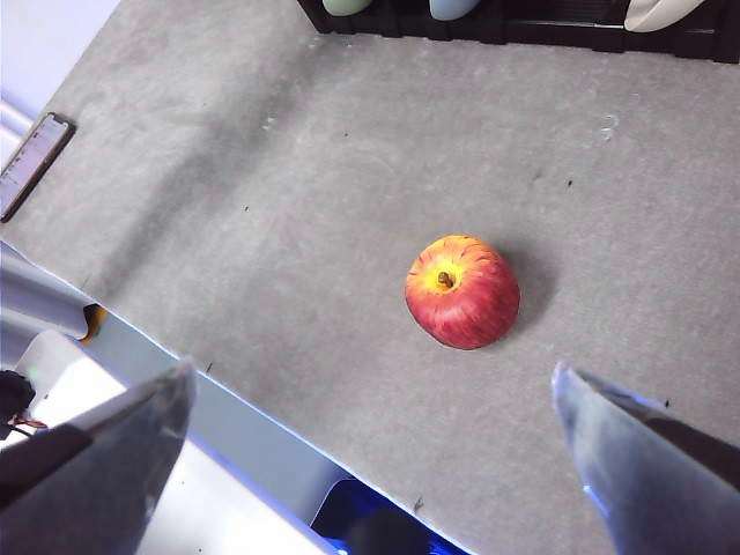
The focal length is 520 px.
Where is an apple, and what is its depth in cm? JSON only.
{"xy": [463, 293], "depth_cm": 31.7}
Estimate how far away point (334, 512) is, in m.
1.021
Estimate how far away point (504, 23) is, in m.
0.447
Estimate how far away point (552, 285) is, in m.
0.363
